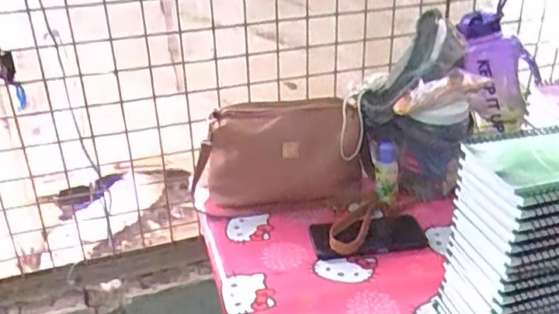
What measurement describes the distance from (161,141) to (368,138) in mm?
380

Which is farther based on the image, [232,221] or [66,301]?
[66,301]

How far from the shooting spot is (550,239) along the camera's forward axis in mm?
482

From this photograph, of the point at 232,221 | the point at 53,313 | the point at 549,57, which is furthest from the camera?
the point at 549,57

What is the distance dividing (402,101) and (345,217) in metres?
0.20

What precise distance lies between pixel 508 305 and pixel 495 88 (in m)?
0.61

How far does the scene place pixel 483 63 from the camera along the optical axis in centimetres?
103.4

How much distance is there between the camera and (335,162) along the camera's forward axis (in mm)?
960

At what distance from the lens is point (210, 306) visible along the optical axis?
1.15m

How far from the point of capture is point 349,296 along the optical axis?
30.06 inches

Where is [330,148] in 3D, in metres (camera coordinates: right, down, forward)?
(0.083, -0.015, 0.952)

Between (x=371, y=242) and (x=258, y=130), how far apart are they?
0.25 m

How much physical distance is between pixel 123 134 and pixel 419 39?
1.803 ft

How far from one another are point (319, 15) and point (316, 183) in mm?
301

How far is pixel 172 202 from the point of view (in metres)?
2.37

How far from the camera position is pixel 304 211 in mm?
946

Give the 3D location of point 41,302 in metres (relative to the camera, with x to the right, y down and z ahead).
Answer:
(-0.426, 0.261, 1.042)

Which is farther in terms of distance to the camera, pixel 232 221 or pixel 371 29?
pixel 371 29

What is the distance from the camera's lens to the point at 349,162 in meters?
0.96

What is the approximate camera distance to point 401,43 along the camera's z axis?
1.05 m

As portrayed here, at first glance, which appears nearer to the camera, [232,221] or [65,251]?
[232,221]

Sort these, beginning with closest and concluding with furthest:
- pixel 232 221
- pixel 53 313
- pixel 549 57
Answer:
pixel 232 221 → pixel 53 313 → pixel 549 57

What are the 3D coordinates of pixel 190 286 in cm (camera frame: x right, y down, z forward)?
(-17.2, 25.0, 112.4)
